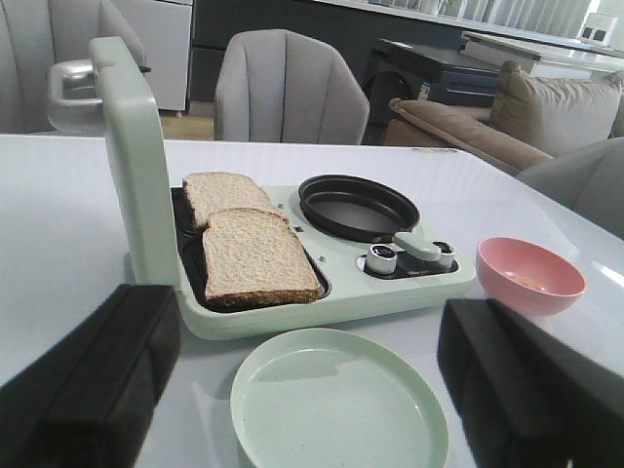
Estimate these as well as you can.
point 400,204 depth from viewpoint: 0.677 m
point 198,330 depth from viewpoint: 0.424 m
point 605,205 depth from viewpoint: 1.028 m
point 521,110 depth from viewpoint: 1.940 m
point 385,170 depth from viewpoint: 0.996 m
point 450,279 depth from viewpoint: 0.544 m
